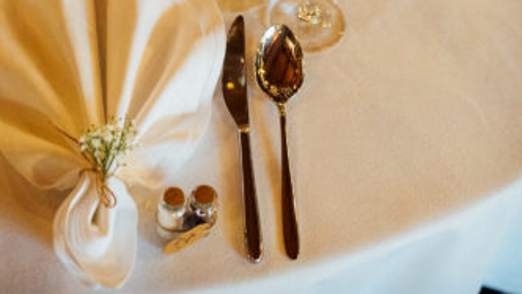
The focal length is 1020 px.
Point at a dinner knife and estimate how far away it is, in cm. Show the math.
Pixel: (241, 118)
Opposite edges: (235, 21), (257, 260)
Size in the image = √((257 - 235)² + (260 - 21)²) = 240 px
True size ≈ 18.2 cm
Depth = focal length × true size / size in the image = 1020 × 18.2 / 240 = 77.3 cm
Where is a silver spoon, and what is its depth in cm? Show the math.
Pixel: (280, 90)
Opposite edges: (275, 25), (293, 258)
Size in the image = √((293 - 275)² + (258 - 25)²) = 234 px
True size ≈ 17.7 cm
Depth = focal length × true size / size in the image = 1020 × 17.7 / 234 = 77.2 cm
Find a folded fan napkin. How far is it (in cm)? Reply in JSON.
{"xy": [98, 69], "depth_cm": 74.5}
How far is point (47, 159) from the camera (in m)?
0.708
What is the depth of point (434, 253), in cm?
76.4
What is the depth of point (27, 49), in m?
0.768
